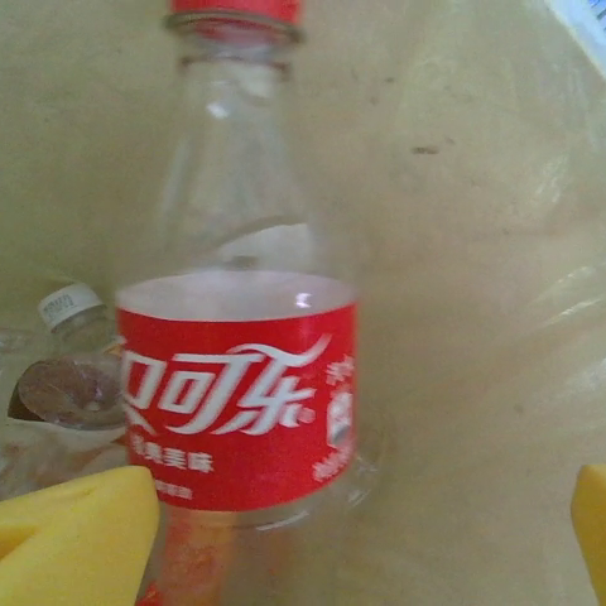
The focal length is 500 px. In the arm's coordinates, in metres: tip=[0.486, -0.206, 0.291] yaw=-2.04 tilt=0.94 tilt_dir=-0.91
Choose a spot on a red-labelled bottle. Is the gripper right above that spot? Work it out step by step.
Red-labelled bottle: pixel (235, 392)
Where the gripper would land: (297, 493)
Error right in the picture ≈ -0.020 m
Error up in the picture ≈ 0.021 m
Picture right, in the arm's axes = (cos(yaw), sin(yaw)) = (cos(-2.04), sin(-2.04)) = (-0.452, -0.892)
Picture up, in the arm's axes = (-sin(yaw), cos(yaw)) = (0.892, -0.452)
Move = error right × picture right + error up × picture up = -0.020 × (-0.452, -0.892) + 0.021 × (0.892, -0.452) = (0.028, 0.008) m
New position = tip + move = (0.486, -0.206) + (0.028, 0.008) = (0.514, -0.198) m
Distance to move = √(0.028² + 0.008²) = 0.029 m
Lined up (within 0.02 m)? 0.029 ≥ 0.02, so no
